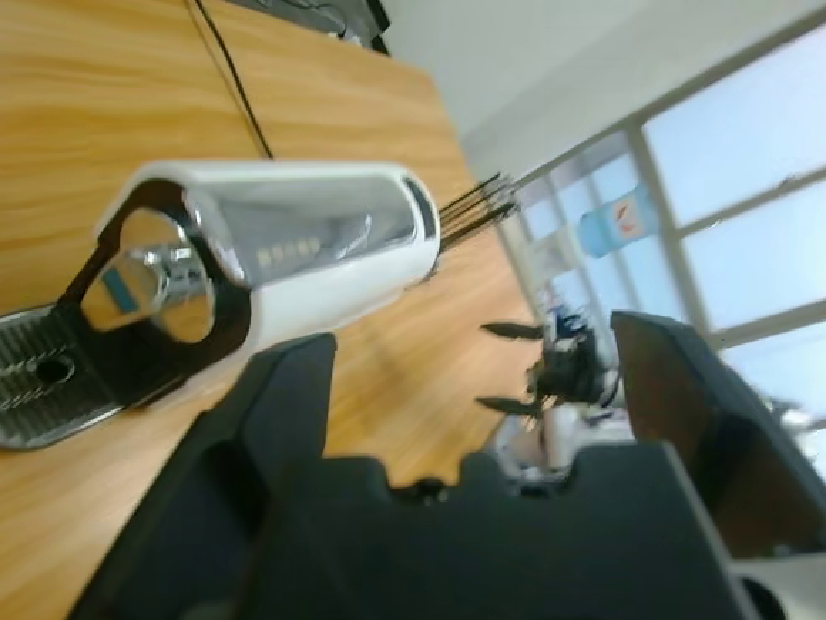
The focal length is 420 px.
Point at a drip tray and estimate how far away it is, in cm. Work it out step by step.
Position in the image: (51, 395)
Opposite edges: (59, 318), (59, 439)
Span in pixels = 439 - 318 = 121 px
Real span ≈ 8.1 cm
Depth = focal length · real span / span in pixels = 420 · 8.1 / 121 = 28.1 cm
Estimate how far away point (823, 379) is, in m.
2.260
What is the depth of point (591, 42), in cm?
192.0
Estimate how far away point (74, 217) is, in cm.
32.5
